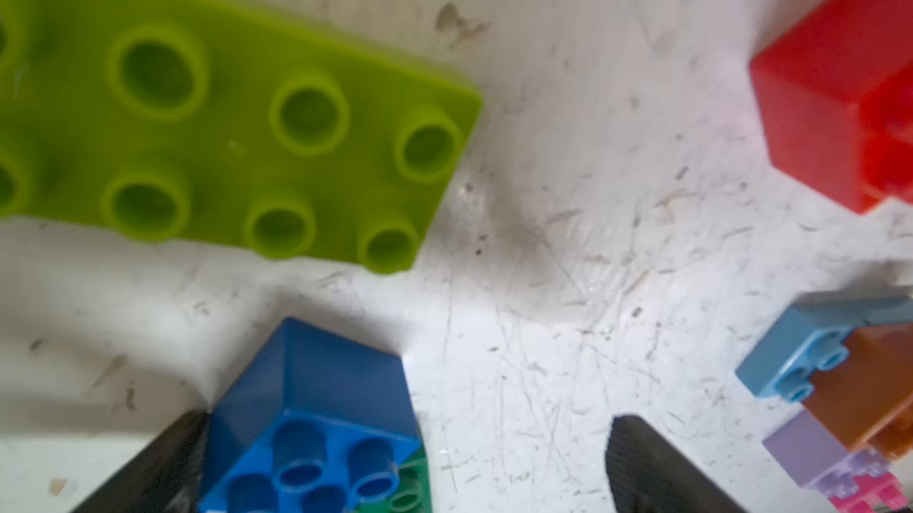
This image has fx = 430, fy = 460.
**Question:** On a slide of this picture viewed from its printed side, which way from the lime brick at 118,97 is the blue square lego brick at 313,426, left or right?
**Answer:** right

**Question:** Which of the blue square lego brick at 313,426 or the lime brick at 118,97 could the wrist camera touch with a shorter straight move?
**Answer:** the lime brick

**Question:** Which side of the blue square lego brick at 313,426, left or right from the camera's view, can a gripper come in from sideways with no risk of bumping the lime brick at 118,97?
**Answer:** right

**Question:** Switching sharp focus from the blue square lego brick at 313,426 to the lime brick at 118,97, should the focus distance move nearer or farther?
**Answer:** nearer

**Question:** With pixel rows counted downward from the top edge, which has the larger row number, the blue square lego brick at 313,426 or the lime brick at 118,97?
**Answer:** the blue square lego brick

